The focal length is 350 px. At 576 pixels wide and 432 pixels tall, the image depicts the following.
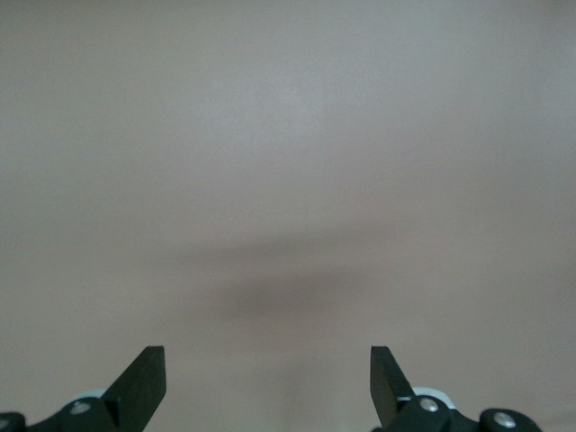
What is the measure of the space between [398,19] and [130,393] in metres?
0.595

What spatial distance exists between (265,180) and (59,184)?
0.332 meters

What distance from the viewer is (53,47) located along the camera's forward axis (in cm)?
52.2

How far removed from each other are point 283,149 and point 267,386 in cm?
42.3

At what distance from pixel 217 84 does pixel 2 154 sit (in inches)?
14.12

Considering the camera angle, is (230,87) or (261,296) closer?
(230,87)

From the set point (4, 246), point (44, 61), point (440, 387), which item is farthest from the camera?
point (440, 387)

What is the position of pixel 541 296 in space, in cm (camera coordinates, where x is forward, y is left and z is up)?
(61.9, -44.9, -13.7)

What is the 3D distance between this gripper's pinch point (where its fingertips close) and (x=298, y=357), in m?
0.496

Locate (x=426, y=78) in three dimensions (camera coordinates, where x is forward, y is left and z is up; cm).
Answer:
(54.8, -21.4, 22.3)

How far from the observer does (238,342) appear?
61.5 centimetres

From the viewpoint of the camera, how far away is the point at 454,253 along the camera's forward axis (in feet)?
1.968

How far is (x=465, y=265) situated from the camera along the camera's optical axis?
60.4 centimetres

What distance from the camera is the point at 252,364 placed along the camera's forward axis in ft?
2.046

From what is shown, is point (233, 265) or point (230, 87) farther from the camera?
point (233, 265)

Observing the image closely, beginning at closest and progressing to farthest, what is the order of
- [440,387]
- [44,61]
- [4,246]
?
[44,61] < [4,246] < [440,387]

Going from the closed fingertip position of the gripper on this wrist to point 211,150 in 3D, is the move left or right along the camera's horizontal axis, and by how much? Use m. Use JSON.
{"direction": "left", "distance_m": 0.117}

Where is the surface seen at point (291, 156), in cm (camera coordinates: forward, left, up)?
(56.3, -0.1, 10.3)

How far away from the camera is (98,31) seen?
520mm

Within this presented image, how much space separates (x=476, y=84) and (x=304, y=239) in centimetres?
37.2

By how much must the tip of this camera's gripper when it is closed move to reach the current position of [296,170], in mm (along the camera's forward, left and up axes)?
(402, -20, 142)

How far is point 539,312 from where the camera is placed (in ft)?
2.048

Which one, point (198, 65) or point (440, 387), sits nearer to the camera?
point (198, 65)

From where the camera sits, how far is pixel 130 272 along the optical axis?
587 mm

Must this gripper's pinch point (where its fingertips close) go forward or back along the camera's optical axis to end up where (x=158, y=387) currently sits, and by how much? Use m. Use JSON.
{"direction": "back", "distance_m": 0.019}

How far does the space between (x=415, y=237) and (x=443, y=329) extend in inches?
7.18

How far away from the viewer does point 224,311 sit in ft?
1.983
